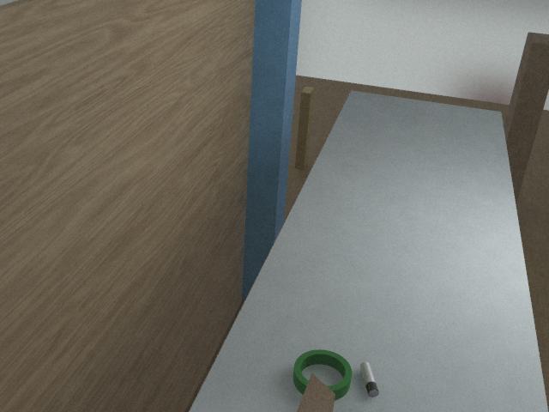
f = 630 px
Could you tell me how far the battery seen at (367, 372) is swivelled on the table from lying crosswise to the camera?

About 84°.

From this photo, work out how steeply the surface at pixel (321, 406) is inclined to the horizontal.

About 71°.

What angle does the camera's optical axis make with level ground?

About 29°.

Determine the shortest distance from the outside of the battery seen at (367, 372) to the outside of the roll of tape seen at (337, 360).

About 21 millimeters.

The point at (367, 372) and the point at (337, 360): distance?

About 55 millimeters.

